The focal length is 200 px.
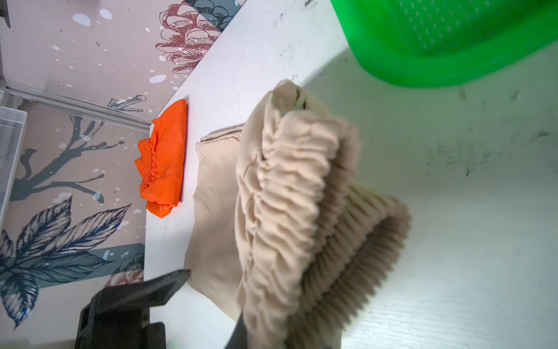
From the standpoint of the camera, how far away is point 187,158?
1.781 feet

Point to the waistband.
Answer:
(289, 181)

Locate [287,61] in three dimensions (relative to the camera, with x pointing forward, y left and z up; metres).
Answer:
(0.326, -0.016, 0.172)

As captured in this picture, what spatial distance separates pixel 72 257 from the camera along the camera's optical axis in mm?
611

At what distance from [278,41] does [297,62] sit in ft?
0.23

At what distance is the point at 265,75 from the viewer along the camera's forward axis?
1.177ft

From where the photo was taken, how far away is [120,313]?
0.626ft

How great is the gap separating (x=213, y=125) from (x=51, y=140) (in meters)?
0.62

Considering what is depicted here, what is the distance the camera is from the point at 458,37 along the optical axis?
0.18m

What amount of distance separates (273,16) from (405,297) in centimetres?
43.9

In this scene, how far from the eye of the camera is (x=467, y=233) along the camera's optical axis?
0.16 m

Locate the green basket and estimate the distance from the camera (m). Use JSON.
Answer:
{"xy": [452, 45], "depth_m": 0.182}

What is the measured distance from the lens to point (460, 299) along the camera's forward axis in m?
0.16

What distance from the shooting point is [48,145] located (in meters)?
0.63

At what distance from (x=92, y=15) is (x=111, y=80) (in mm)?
212

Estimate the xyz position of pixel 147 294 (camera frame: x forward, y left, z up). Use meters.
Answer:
(0.193, 0.128, -0.113)

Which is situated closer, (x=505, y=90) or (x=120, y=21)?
(x=505, y=90)

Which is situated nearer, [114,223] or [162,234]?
[162,234]

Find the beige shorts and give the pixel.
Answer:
(301, 211)

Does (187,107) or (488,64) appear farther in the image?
(187,107)
